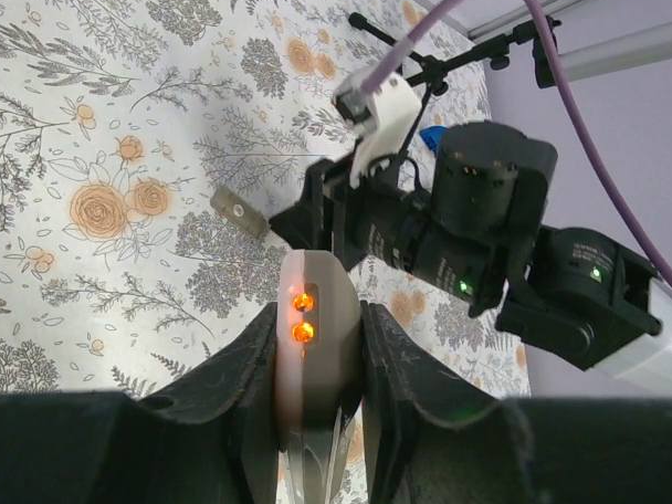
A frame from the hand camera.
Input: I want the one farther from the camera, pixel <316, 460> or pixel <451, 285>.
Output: Pixel <451, 285>
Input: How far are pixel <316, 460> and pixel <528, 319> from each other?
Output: Approx. 21.9 cm
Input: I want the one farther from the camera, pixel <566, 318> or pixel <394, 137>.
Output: Pixel <394, 137>
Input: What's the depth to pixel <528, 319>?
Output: Approx. 29.4 cm
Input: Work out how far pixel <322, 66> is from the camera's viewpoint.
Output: Approx. 54.0 cm
